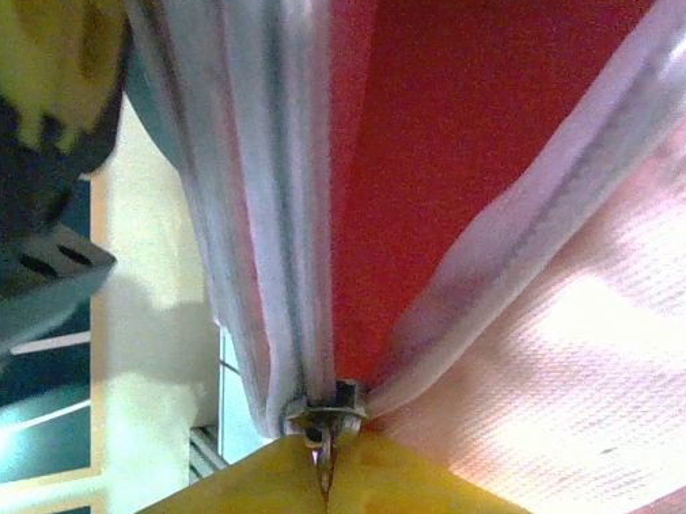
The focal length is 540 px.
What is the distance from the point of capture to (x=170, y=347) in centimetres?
59.3

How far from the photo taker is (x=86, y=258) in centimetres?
9.4

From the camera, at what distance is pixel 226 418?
1.723 feet

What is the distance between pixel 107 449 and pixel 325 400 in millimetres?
573

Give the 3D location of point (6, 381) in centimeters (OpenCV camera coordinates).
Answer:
(-33.0, 12.2, 50.2)

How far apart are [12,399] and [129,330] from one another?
129mm

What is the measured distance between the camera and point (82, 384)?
543 mm

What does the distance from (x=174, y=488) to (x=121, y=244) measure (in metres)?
0.293

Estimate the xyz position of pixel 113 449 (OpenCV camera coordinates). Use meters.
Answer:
(-0.251, 0.211, 0.566)

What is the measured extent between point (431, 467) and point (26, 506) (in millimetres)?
598

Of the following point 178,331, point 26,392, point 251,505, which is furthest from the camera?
point 178,331

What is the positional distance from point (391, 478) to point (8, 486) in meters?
0.586

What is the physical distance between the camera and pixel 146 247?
0.570 meters

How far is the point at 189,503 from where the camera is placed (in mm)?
67

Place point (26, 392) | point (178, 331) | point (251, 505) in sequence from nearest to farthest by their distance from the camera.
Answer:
point (251, 505) < point (26, 392) < point (178, 331)

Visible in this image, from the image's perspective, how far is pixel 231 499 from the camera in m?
0.069

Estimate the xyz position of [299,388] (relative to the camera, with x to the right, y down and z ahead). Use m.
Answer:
(-0.007, 0.021, 0.085)

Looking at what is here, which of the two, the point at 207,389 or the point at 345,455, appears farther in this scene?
the point at 207,389

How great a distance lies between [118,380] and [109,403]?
0.087 ft

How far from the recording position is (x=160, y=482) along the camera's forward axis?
600 millimetres

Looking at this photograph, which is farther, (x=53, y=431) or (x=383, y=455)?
(x=53, y=431)

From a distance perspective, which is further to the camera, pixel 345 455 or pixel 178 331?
pixel 178 331

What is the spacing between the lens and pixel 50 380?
52.6 centimetres
